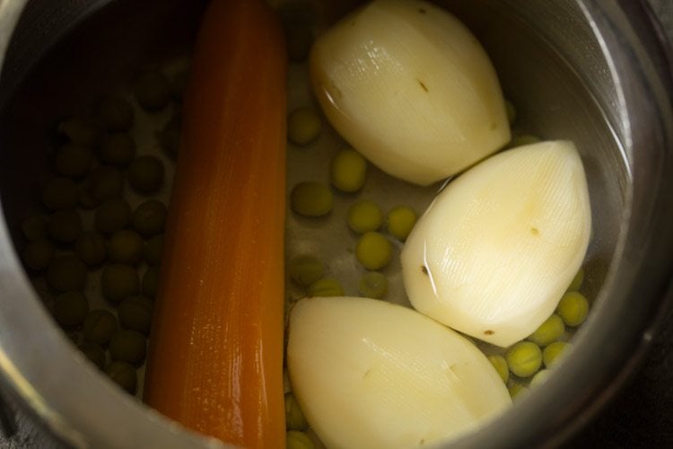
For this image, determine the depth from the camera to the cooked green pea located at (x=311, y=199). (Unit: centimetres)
Looks like 37.6 cm.
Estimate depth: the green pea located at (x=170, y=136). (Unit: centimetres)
38.4 cm from the camera.
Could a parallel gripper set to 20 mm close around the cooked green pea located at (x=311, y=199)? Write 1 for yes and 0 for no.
1
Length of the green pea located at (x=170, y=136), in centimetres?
1.0 cm or so.
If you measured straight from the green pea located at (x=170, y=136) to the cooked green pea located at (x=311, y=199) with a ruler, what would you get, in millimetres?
~40 mm
